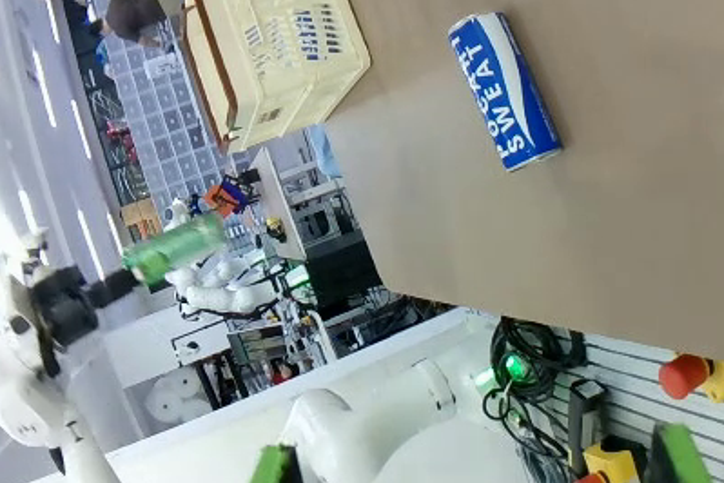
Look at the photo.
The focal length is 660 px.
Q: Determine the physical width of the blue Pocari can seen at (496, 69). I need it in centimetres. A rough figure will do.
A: Approximately 5 cm
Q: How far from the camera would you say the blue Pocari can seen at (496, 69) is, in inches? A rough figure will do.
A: Approximately 20 in
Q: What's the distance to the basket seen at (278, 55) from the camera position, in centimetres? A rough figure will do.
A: Approximately 80 cm
